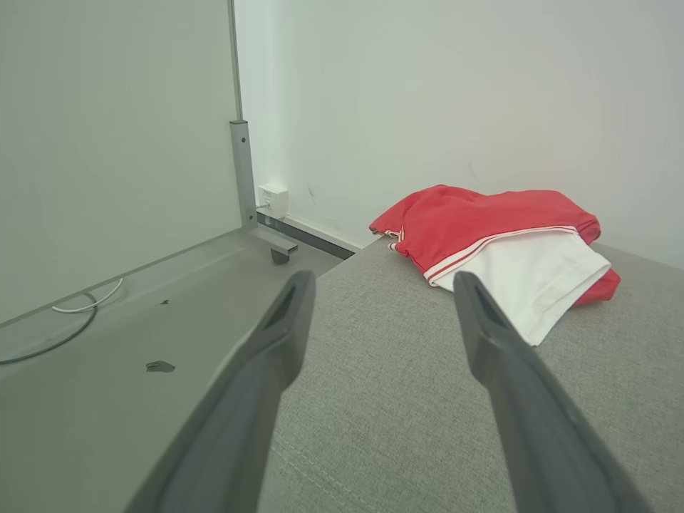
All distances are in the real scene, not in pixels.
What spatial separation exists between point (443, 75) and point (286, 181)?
56.8cm

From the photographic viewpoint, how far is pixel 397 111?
78.3 cm

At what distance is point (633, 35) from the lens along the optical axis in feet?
1.603

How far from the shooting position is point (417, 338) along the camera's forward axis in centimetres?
29.8

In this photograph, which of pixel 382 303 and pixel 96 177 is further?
pixel 96 177

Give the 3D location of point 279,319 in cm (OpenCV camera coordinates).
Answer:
(-1.5, 1.6, 8.9)

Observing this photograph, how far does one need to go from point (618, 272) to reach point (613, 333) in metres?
0.125

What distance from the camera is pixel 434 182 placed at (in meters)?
0.791

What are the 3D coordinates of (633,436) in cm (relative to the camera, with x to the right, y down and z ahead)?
(19.2, 11.9, 21.2)

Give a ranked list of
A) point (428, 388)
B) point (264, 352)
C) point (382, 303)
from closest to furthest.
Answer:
point (264, 352)
point (428, 388)
point (382, 303)

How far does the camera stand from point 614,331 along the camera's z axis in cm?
28.6

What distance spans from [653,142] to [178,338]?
3.146ft

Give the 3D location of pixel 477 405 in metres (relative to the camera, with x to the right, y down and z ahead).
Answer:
(0.096, 0.106, 0.241)

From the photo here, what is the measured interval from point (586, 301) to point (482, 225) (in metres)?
0.124

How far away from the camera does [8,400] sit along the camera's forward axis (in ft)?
2.040

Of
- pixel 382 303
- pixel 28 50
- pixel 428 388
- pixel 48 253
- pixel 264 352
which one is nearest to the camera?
pixel 264 352

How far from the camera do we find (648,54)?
1.595 ft

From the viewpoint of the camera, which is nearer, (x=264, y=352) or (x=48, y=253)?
(x=264, y=352)

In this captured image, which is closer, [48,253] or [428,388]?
[428,388]

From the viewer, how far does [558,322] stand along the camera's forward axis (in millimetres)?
300

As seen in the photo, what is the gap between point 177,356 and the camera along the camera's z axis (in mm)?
708

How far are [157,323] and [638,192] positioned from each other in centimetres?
98.7

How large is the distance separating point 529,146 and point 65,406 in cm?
94.8
